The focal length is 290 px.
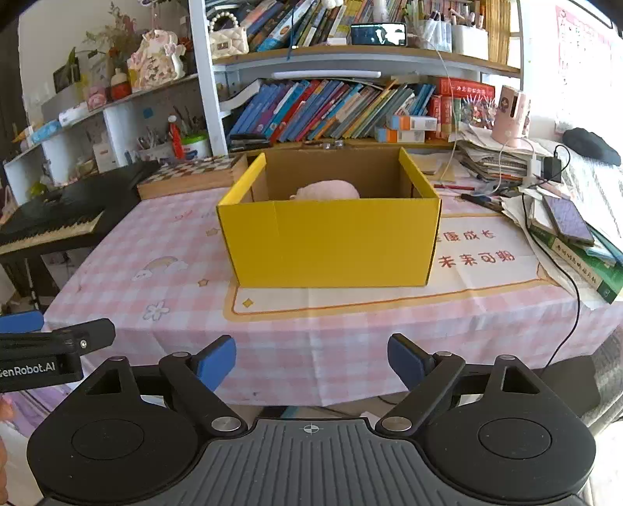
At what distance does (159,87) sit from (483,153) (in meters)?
0.907

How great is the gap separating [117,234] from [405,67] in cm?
94.9

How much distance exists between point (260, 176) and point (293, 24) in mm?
553

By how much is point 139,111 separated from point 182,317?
1021mm

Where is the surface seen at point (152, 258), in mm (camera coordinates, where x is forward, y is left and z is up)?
(441, 272, 18)

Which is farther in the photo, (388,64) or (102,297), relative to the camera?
(388,64)

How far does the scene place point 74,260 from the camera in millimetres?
1014

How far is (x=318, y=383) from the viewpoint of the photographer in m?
0.369

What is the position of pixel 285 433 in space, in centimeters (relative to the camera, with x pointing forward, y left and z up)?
(5.4, 0.6, -3.4)

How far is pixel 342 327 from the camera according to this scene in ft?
1.003

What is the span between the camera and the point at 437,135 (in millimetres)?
767

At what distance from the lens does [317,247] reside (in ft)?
1.037

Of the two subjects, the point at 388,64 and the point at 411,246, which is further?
the point at 388,64

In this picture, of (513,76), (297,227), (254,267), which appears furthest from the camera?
(513,76)

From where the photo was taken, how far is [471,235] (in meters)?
0.425

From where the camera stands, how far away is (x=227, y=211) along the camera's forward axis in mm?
297

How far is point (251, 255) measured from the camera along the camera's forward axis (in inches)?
13.01

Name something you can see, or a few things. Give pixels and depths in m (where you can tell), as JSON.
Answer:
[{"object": "pink plush pig", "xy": [324, 189], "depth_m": 0.422}, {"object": "yellow cardboard box", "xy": [331, 241], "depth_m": 0.310}, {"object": "black cable", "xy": [578, 301]}, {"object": "phone", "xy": [566, 220]}]
